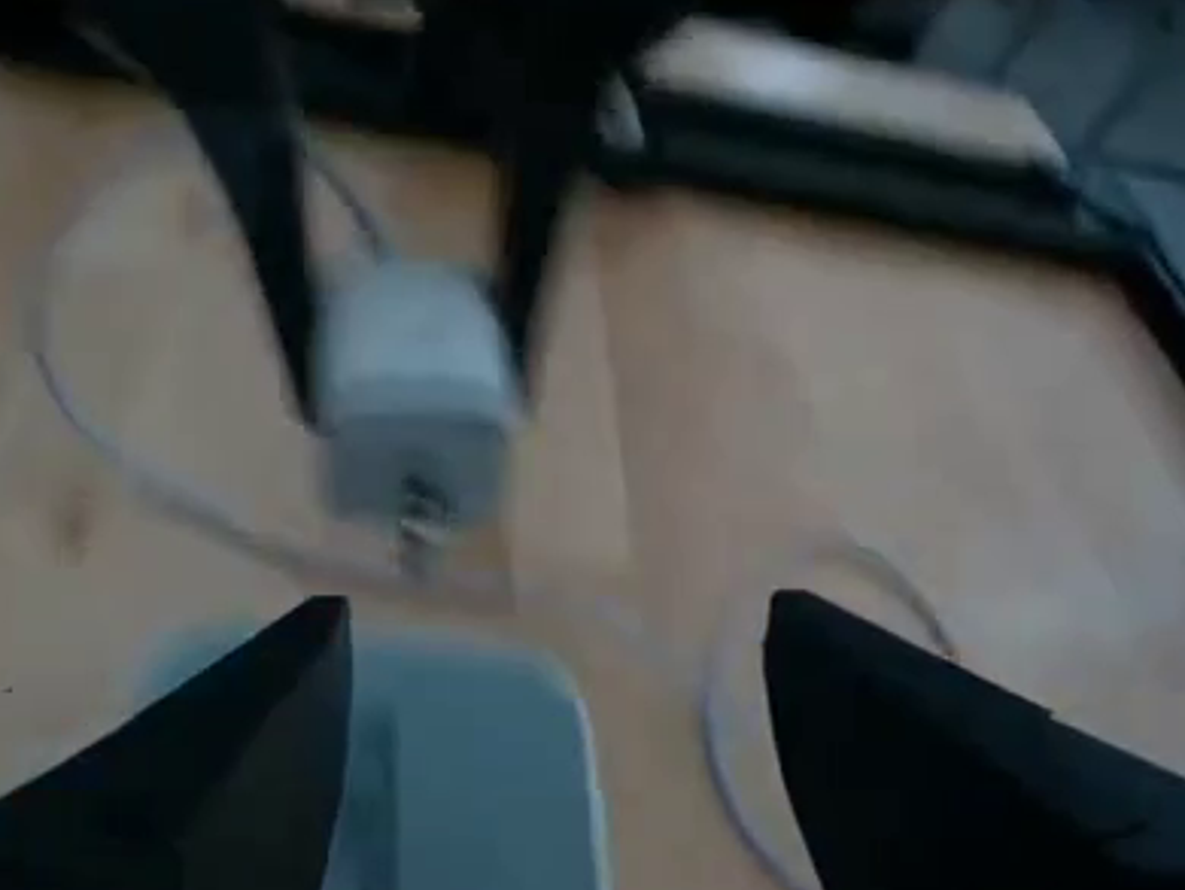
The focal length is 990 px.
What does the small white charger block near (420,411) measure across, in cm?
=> 3.3 centimeters
